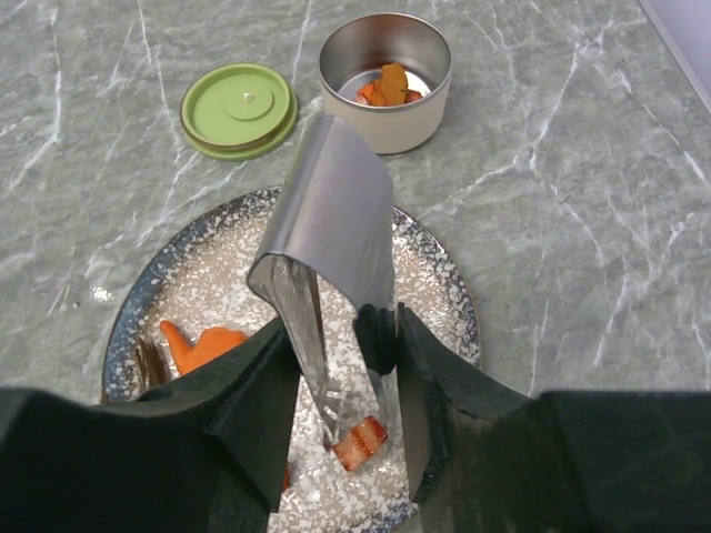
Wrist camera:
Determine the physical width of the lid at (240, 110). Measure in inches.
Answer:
Probably around 4.4 in.
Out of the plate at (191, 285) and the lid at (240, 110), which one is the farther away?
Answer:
The lid lies farther out.
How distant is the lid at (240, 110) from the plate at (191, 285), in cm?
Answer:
Roughly 18.1 cm in a straight line.
